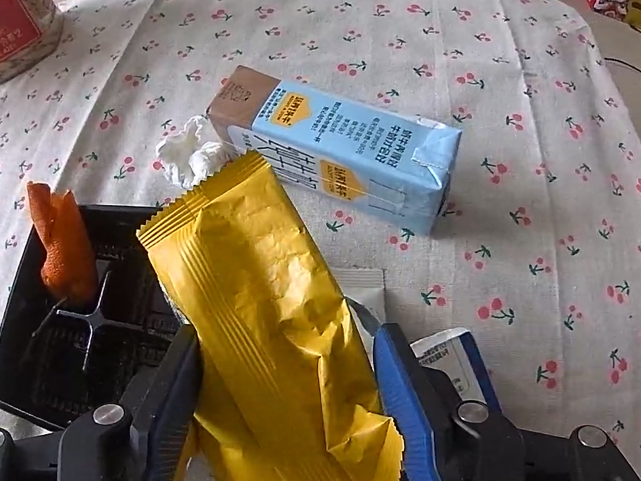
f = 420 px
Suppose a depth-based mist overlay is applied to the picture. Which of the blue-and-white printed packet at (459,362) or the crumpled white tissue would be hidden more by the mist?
The crumpled white tissue.
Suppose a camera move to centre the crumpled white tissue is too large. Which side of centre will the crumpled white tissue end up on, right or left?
Right.
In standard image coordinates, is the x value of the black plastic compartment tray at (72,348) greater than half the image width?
No.
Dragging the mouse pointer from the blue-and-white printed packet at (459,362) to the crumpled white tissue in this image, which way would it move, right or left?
Left.
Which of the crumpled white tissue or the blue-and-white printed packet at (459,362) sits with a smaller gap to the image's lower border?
The blue-and-white printed packet.
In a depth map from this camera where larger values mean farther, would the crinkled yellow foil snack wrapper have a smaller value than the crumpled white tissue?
Yes.
